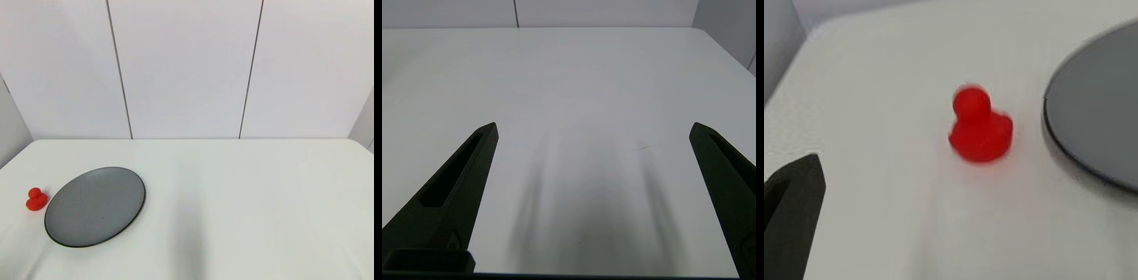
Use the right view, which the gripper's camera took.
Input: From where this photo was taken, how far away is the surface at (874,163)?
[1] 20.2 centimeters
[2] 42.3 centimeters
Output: [2]
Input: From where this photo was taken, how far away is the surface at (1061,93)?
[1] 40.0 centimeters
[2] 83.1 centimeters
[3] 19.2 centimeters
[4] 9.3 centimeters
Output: [1]
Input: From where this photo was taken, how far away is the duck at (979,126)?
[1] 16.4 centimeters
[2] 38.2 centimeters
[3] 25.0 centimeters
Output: [2]
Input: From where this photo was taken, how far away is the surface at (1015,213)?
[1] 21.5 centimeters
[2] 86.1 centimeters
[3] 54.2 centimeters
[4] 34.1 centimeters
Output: [4]
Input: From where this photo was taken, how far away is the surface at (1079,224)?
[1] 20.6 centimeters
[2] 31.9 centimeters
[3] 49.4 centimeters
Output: [2]
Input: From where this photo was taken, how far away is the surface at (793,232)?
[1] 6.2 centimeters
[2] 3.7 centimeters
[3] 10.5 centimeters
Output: [3]
